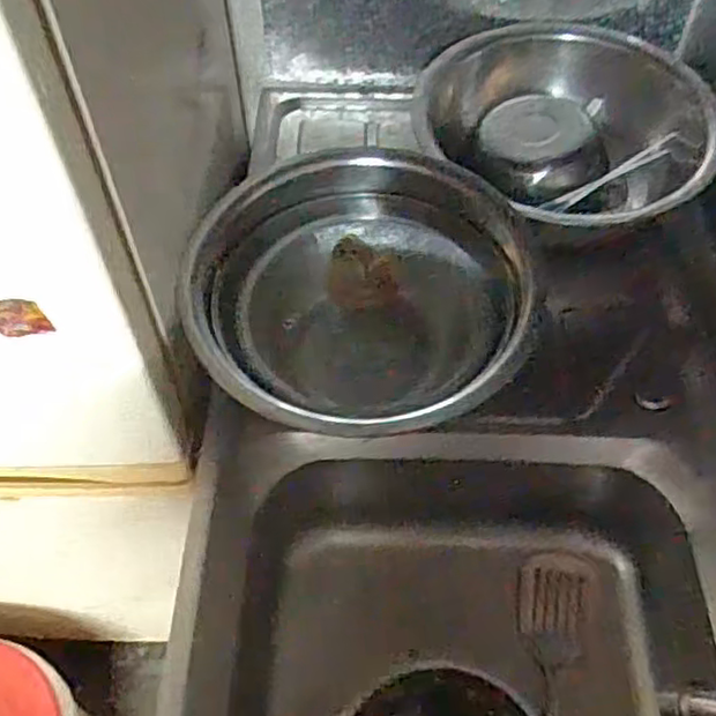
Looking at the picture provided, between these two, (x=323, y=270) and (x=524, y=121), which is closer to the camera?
(x=323, y=270)

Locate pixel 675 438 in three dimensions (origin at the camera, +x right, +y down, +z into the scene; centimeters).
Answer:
(31.0, 7.8, 74.5)

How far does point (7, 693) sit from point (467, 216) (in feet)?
3.337

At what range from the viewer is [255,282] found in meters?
0.772

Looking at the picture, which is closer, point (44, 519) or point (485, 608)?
point (485, 608)

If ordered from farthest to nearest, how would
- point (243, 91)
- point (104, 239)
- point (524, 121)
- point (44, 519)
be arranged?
point (44, 519) > point (243, 91) > point (524, 121) > point (104, 239)

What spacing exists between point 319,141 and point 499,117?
246 millimetres

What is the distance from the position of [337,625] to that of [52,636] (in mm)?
749

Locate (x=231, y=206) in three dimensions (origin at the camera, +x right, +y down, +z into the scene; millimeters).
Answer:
(-127, -152, 763)

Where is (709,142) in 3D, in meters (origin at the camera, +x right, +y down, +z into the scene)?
(0.392, -0.240, 0.850)

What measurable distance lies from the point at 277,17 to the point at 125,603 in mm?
1009

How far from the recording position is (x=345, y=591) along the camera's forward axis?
2.687 feet

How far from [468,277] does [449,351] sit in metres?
0.079

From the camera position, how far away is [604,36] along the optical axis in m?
0.983

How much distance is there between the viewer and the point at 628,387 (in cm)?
79.1

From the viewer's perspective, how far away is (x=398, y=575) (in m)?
0.842

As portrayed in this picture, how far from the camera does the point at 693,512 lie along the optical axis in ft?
2.294

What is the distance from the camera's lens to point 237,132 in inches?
41.50

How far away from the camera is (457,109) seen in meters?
0.883

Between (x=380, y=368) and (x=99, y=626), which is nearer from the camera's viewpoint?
(x=380, y=368)

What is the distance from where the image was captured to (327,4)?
963 millimetres

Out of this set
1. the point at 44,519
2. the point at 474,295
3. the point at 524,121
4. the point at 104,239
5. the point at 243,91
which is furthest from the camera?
the point at 44,519

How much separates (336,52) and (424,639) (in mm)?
745
